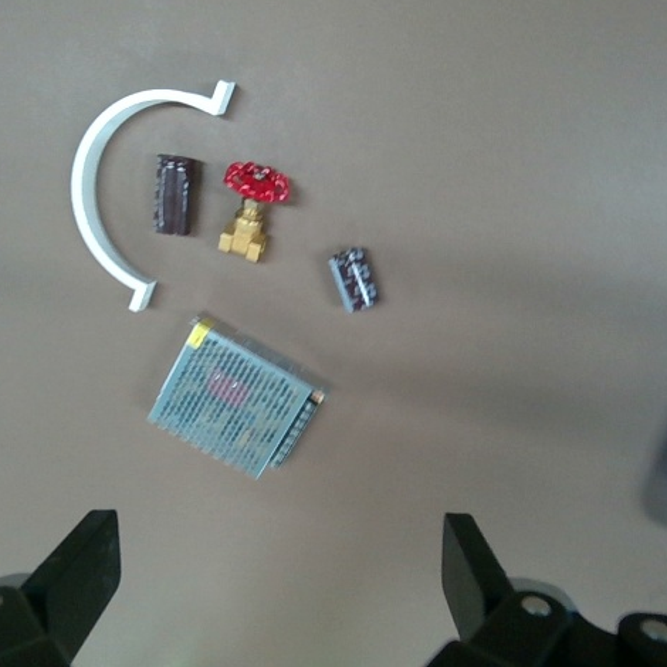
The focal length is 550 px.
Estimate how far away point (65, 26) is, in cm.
43.0
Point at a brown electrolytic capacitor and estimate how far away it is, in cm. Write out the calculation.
Location: (176, 171)
Edge pixels: (172, 233), (177, 156)
Span in the image = √((177 - 172)² + (233 - 156)²) = 77 px
Real span ≈ 6.0 cm
Distance from the camera = focal length · real span / span in the image = 550 · 6.0 / 77 = 42.9 cm
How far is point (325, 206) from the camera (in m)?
0.452
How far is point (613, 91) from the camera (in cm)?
41.1
